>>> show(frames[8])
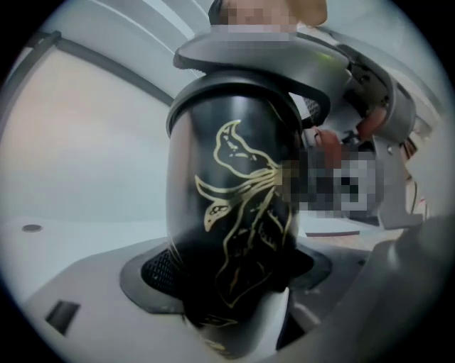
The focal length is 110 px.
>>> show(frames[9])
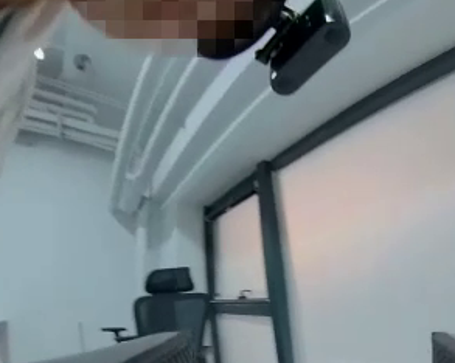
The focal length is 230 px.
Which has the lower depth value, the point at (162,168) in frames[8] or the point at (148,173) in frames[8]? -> I'd say the point at (148,173) in frames[8].
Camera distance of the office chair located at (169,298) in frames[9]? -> About 1506 millimetres from the camera.
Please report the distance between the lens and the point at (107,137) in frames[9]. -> Approximately 2965 millimetres.
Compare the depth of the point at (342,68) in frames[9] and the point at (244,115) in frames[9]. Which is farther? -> That's the point at (244,115) in frames[9].
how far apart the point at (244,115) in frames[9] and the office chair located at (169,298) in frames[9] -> It comes to 1251 millimetres.
